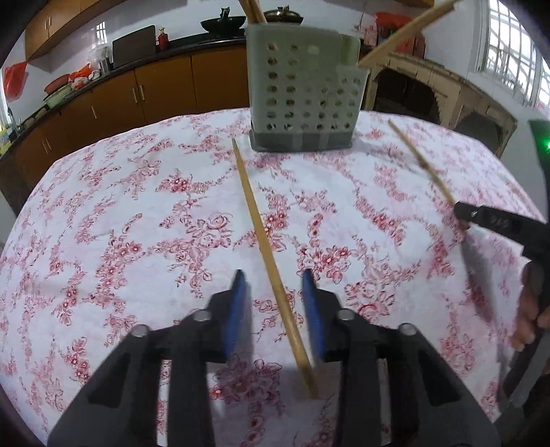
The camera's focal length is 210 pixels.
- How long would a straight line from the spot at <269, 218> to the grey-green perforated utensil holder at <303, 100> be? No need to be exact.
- 13 centimetres
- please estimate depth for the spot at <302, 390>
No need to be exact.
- 9 centimetres
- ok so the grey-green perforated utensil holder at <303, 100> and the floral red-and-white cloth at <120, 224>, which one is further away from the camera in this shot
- the grey-green perforated utensil holder
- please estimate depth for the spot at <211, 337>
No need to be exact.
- 7 centimetres
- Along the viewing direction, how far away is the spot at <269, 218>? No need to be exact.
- 17 centimetres
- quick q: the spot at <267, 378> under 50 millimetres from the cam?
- no
